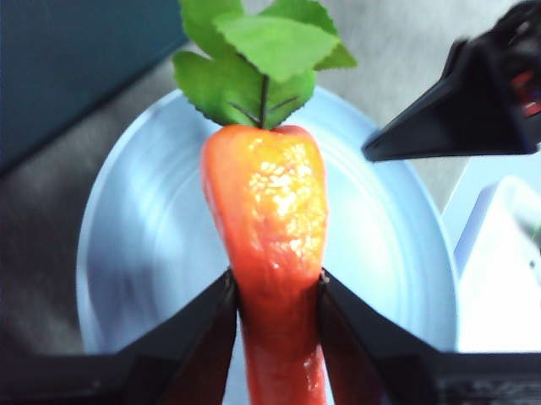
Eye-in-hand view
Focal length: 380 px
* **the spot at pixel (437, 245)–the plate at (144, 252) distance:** 18.5 cm
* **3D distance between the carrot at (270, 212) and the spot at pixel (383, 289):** 17.6 cm
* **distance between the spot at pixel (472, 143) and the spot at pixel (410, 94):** 19.7 cm
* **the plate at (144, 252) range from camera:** 19.8 cm
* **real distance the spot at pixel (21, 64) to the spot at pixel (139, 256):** 14.8 cm
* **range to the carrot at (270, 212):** 10.8 cm
